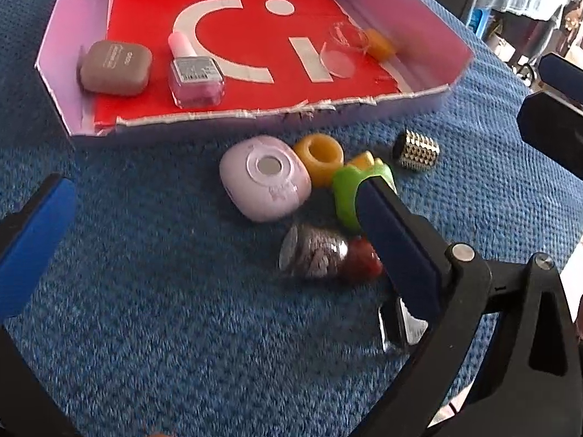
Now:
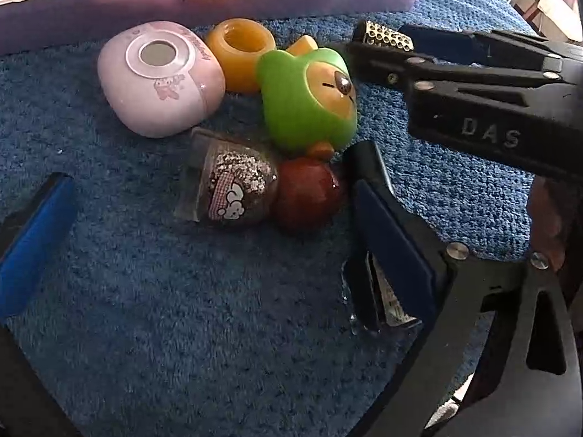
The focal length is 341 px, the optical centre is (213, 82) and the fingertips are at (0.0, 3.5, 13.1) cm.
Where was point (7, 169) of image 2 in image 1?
[152, 243]
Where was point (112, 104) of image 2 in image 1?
[233, 200]
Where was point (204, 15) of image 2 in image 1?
[292, 128]
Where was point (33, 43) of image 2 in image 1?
[157, 141]
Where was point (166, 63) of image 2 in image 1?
[275, 173]
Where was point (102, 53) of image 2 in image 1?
[223, 160]
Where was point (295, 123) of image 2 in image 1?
[357, 216]
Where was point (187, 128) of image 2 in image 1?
[286, 216]
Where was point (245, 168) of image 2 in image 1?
[330, 246]
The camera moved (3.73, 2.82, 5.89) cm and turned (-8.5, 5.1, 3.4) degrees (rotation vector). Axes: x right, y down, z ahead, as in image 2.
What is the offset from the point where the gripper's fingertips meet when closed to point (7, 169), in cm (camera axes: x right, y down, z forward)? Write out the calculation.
Match in image 1: (152, 243)
Lens distortion: too large to triangulate
Depth by eye: about 11.2 cm
Right of the camera: about -8.0 cm
Down from the camera: about 3.4 cm
From the fingertips = (right, down, depth) - fingertips = (-8.0, 3.4, 11.2) - (0.0, 3.5, 13.1) = (-8.0, -0.1, -1.9) cm
Between the fingers? no
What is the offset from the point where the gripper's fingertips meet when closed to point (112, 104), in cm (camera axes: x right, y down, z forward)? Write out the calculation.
Match in image 1: (233, 200)
Lens distortion: small
Without the rotation = (233, 200) rotated by (8.5, -5.1, -3.4) degrees = (208, 145)
Parallax in x = 208 - 112 = 96 px
Pixels from centre = 208 - 213 = -5 px
Depth = (focal length * move right - pixels from centre * move ahead) / parallax = (341 * 3.73 - (-5) * 5.89) / 96 = (1271.93 - (-29.45)) / 96 = 1301.38 / 96 = 13.6 cm
Right of the camera: about -4.2 cm
Down from the camera: about 0.9 cm
From the fingertips = (right, down, depth) - fingertips = (-4.2, 0.9, 13.6) - (0.0, 3.5, 13.1) = (-4.2, -2.6, 0.5) cm
Between the fingers? no
